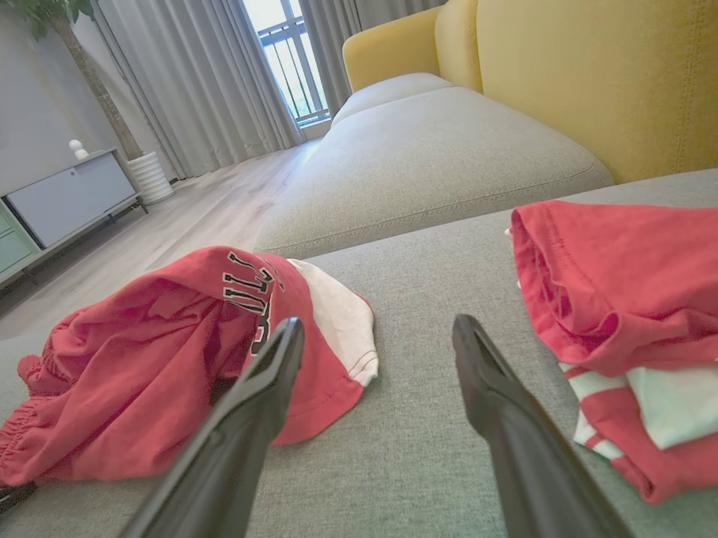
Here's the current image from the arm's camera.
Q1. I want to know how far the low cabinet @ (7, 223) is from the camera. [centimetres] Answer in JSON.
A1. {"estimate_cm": 192.3}

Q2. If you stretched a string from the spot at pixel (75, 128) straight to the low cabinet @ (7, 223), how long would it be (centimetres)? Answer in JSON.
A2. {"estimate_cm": 132.2}

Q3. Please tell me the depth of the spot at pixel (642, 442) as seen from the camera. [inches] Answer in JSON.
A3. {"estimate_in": 4.8}

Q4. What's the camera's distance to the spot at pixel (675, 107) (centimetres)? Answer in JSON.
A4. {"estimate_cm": 41.6}

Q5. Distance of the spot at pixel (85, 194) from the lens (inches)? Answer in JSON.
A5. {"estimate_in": 95.1}

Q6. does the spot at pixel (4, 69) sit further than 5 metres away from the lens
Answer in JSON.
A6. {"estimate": false}

